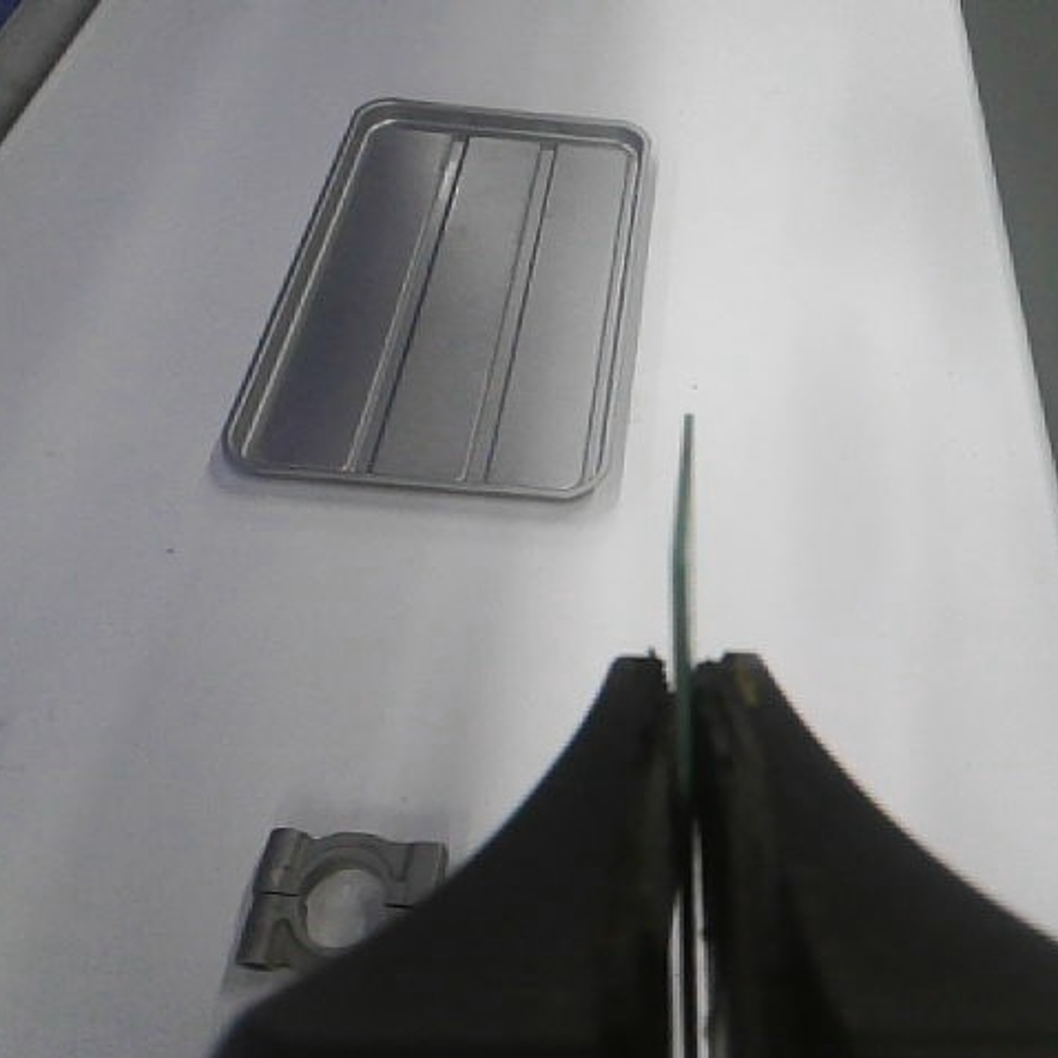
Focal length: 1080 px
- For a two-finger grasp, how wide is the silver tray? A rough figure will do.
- ~150 mm
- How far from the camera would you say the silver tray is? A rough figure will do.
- ~456 mm
